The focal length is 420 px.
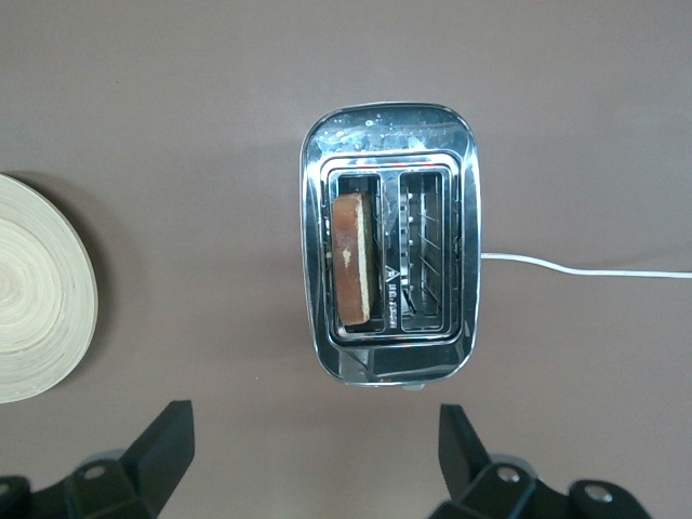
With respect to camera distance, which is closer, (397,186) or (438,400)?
(397,186)

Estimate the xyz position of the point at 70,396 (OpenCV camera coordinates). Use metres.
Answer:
(-0.393, 0.191, 0.586)

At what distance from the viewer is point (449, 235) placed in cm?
37.0

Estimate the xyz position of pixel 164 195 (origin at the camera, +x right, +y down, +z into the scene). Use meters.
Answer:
(-0.238, -0.085, 0.539)

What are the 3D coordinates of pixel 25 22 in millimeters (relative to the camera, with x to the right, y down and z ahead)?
(-393, -291, 506)

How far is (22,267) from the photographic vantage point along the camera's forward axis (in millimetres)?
546

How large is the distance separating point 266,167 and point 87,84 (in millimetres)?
244

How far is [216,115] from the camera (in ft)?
1.713

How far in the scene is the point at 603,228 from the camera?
543 mm

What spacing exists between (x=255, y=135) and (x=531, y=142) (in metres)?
0.348

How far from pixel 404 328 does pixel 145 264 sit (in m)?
0.369

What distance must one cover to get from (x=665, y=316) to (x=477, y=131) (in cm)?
36.1

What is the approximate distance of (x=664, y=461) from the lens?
1.960 feet

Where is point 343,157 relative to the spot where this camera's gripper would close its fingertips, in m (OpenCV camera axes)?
(0.006, -0.147, 0.187)

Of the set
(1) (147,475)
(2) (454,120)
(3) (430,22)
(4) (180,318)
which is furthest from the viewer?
(4) (180,318)

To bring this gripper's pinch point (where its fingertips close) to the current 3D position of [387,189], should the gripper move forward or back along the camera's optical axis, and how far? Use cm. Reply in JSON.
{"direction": "forward", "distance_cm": 19.2}

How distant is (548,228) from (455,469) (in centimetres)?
48.6

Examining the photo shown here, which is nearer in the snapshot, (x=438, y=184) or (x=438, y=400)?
(x=438, y=184)

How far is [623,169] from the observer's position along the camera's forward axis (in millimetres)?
530

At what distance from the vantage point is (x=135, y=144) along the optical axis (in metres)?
0.529

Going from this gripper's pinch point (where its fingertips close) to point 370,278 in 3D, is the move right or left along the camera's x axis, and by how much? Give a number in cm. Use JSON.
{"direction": "right", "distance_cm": 3.0}

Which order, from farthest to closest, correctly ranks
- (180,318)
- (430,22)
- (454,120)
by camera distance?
1. (180,318)
2. (430,22)
3. (454,120)

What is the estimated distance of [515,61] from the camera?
20.07 inches

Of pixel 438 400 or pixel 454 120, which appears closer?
pixel 454 120

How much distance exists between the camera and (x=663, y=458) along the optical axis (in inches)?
23.49

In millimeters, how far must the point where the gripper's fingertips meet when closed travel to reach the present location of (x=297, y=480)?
515

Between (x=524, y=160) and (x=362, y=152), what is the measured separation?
28.1cm
